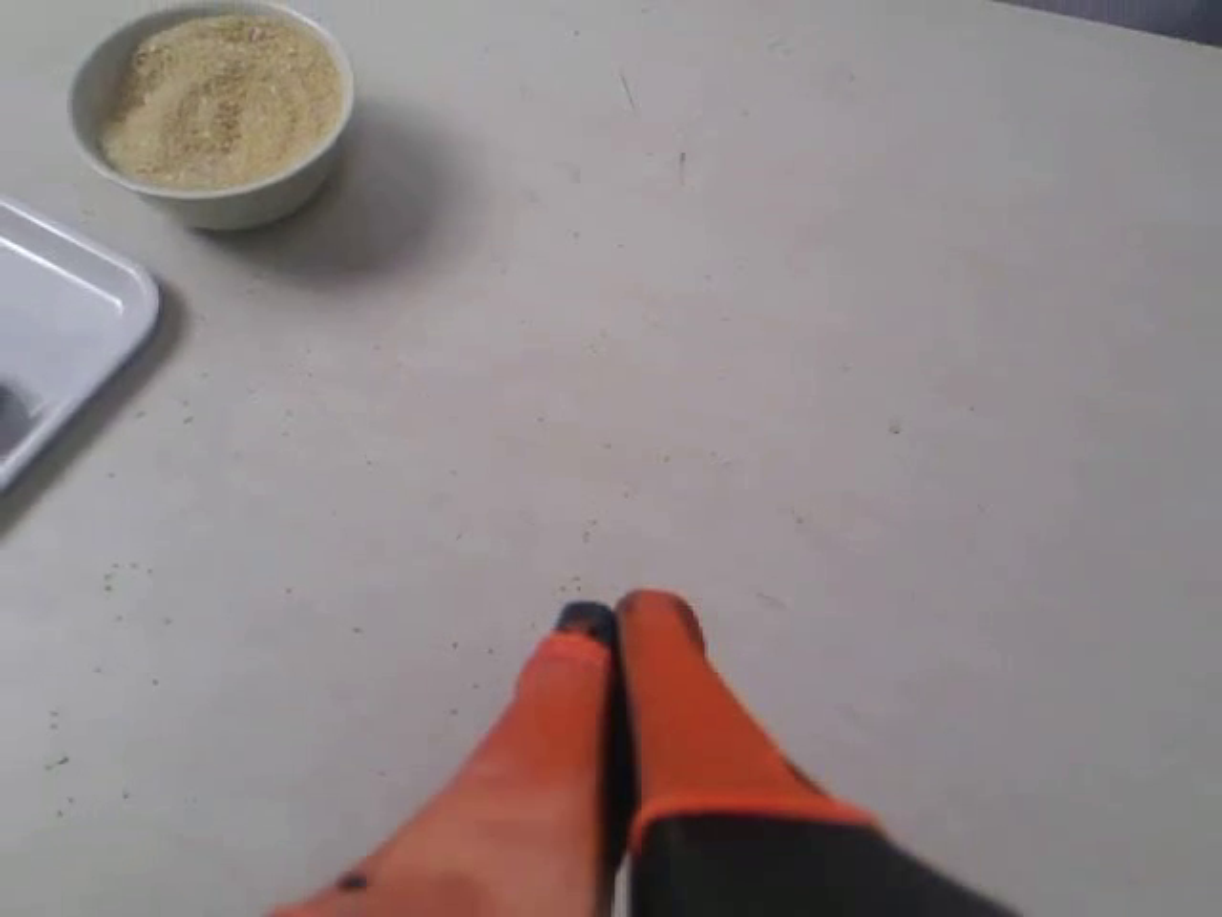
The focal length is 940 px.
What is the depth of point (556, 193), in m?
0.483
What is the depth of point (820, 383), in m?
0.439
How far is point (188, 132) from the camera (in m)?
0.430
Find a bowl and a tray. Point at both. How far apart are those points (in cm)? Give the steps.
Bowl: at (252, 205), depth ≈ 41.8 cm
Tray: at (79, 306), depth ≈ 42.8 cm
Gap in the image plane ≈ 9.2 cm
Depth gap = 42.8 − 41.8 = 1.0 cm
Total distance = √(gap in the image plane² + depth gap²) = √(9.2² + 1.0²) = 9.3 cm
